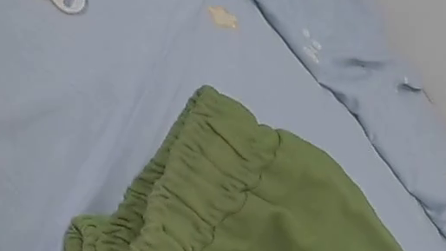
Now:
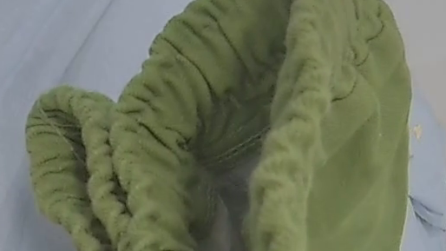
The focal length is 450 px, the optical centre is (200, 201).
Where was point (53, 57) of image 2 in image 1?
[135, 151]
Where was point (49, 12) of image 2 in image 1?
[127, 111]
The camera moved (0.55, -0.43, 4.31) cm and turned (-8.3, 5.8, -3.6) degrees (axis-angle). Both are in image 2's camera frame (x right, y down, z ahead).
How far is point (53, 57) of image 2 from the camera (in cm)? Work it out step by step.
Same point in image 1: (135, 151)
Lens distortion: too large to triangulate
Depth by eye ≈ 16.2 cm
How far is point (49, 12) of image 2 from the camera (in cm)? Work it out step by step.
Same point in image 1: (127, 111)
Lens distortion: too large to triangulate
Depth by eye ≈ 16.6 cm
